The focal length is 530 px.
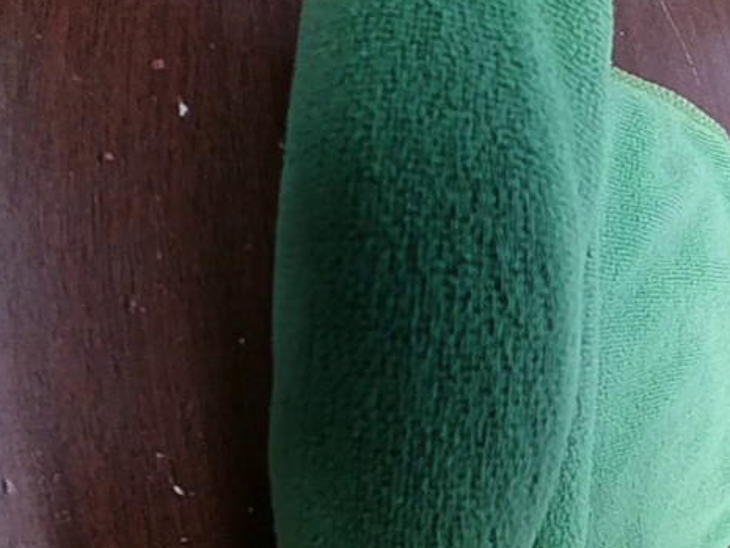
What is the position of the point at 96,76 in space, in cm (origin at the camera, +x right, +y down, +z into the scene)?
(-4.8, -3.5, 8.2)

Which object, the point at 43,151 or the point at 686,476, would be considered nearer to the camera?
the point at 43,151

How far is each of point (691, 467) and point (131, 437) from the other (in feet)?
0.47

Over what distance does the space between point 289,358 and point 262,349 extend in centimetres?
3.0

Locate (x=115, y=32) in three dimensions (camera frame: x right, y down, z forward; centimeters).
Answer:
(-4.6, -4.4, 8.4)

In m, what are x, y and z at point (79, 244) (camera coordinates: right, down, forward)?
(-0.047, -0.005, 0.080)

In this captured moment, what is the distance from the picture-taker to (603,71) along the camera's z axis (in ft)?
0.21

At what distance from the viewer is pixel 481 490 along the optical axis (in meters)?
0.06

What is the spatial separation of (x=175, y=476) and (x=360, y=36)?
75 millimetres

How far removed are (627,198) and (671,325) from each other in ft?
0.12

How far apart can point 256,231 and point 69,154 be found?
0.04 metres

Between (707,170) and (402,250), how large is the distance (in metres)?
0.13

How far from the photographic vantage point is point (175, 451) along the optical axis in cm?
8.4

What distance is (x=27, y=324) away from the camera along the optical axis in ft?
0.24

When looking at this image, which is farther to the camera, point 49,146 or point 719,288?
point 719,288

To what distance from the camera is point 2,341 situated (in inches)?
2.86

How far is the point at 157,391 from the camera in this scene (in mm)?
84

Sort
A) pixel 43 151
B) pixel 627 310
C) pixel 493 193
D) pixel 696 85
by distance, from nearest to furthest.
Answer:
pixel 493 193 → pixel 43 151 → pixel 627 310 → pixel 696 85

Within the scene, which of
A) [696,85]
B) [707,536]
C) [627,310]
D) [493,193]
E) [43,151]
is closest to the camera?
[493,193]

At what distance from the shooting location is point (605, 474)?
4.21 inches

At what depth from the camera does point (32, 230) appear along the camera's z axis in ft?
0.25

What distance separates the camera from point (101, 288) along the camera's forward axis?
0.08 meters

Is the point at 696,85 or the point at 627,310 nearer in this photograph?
the point at 627,310
